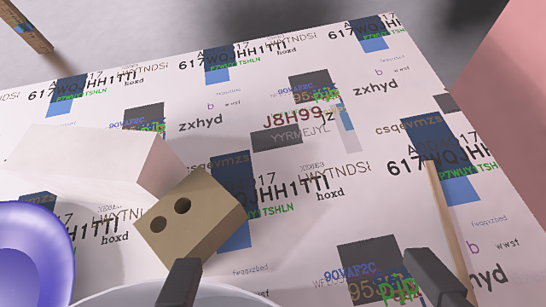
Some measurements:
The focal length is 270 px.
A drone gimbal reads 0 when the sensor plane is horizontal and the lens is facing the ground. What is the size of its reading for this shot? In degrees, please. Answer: 30
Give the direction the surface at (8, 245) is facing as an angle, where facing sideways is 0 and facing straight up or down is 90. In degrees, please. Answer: 71
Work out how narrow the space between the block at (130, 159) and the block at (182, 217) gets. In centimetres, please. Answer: 0.5
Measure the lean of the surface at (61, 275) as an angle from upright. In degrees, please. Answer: 68
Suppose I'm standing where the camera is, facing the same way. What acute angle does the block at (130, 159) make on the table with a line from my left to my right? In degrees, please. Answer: 8
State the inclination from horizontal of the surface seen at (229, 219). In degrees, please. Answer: 89
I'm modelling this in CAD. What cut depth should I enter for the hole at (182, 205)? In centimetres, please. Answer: 2.5
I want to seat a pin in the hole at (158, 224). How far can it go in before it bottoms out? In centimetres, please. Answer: 0.9
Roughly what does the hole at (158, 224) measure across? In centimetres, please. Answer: 1.5
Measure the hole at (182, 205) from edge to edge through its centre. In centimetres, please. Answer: 1.5
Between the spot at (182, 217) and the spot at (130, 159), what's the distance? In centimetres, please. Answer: 6.5
